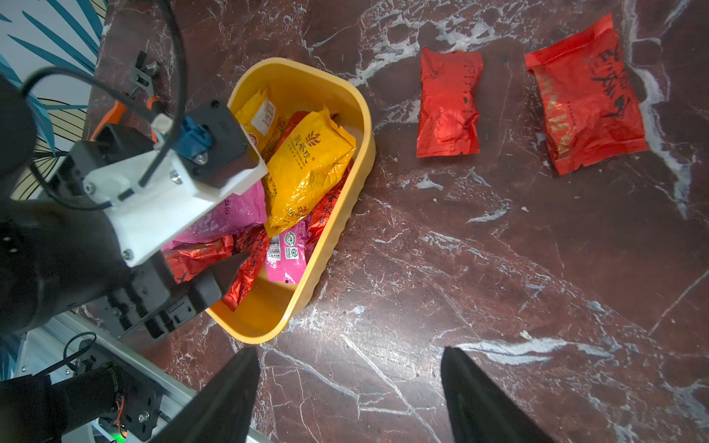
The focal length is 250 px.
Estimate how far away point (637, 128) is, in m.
0.179
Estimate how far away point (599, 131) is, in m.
0.187
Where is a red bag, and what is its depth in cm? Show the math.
Position in the image: (592, 111)
Edge pixels: (567, 38), (602, 159)
Apparent size = √((602 - 567)² + (159 - 38)²) = 126 px
Actual size ≈ 9.1 cm
Distance = focal length × actual size / apparent size = 250 × 9.1 / 126 = 18.1 cm
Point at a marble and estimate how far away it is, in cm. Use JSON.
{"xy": [545, 271], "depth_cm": 21.1}
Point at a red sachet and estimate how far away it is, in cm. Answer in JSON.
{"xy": [252, 242], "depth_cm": 24.7}
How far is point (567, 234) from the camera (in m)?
0.207
